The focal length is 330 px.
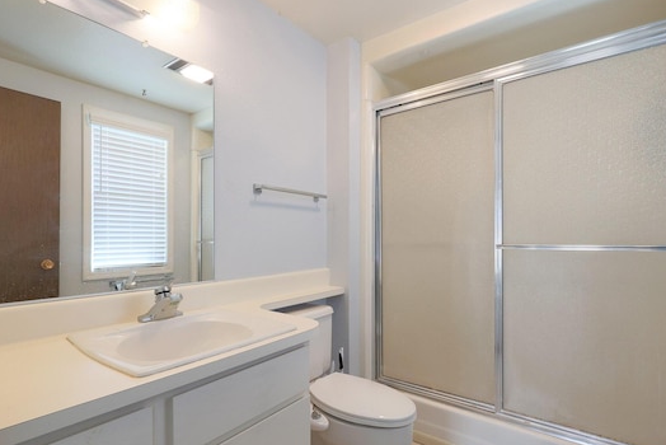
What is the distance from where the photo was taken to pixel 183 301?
1271 mm

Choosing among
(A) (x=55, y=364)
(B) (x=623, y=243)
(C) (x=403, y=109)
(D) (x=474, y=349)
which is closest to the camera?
(A) (x=55, y=364)

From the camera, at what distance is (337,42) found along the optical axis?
2.10m

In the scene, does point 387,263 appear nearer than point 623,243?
No

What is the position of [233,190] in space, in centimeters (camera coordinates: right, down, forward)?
(-47, -15, 152)

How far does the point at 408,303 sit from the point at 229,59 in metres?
1.63

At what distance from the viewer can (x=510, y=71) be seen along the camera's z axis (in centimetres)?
175

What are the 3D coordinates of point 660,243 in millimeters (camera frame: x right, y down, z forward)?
(1299, 89, 1404)

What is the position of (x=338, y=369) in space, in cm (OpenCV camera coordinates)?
(3, 88, 194)

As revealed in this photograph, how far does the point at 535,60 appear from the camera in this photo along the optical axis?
168 centimetres

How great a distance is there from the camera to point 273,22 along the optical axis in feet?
5.82

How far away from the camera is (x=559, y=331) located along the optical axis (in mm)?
1572

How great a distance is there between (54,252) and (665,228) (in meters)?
2.24

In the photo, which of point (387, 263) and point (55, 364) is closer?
point (55, 364)

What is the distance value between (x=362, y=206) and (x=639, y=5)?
62.6 inches

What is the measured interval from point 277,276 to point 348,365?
29.3 inches

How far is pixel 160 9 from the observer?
1.29m

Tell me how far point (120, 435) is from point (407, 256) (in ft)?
5.53

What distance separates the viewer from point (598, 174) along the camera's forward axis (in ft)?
5.03

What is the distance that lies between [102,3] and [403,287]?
1.92 metres

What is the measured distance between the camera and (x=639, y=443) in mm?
1391

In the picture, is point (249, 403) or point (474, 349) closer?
point (249, 403)

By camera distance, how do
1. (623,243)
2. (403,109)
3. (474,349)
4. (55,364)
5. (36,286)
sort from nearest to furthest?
(55,364), (36,286), (623,243), (474,349), (403,109)
